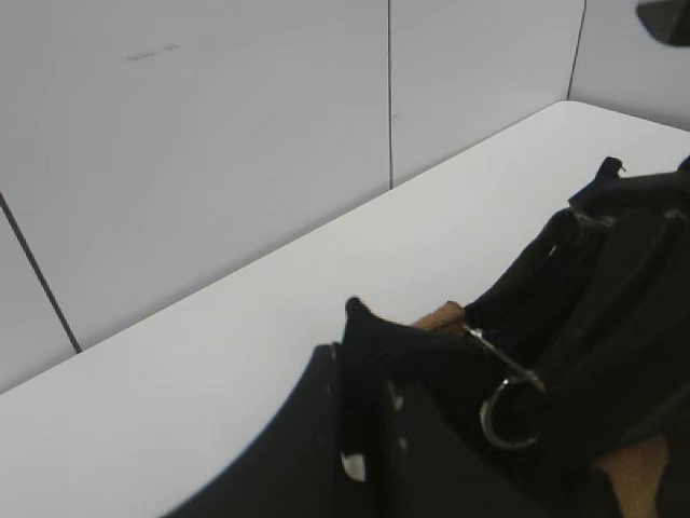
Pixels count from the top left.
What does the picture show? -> A dark, bunched-up item with brown parts and a metal ring lies on a white surface, with pale panels behind it and dark gripper parts at the edge.
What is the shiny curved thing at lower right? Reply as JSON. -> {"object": "metal ring"}
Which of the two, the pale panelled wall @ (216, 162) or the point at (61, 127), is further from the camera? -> pale panelled wall @ (216, 162)
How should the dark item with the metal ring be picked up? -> Grip a thick fold firmly
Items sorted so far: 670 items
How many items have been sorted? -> 670 items
